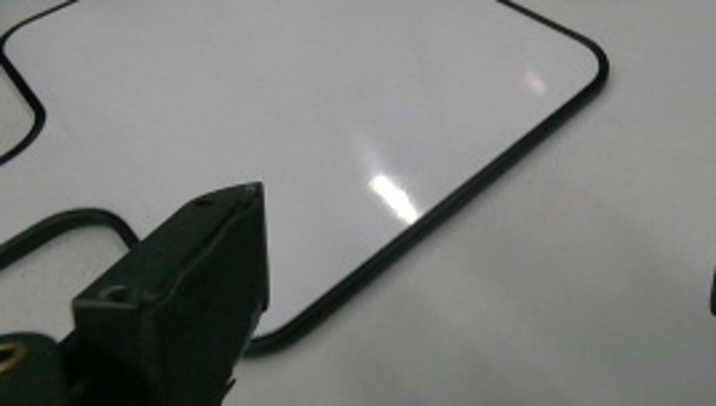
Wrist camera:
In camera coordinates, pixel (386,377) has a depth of 141 millimeters.
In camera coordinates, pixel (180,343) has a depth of 72 millimeters.
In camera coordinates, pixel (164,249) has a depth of 77 millimeters.
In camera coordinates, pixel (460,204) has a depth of 165 millimeters.
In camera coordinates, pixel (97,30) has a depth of 255 millimeters.
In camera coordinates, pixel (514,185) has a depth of 167 millimeters.
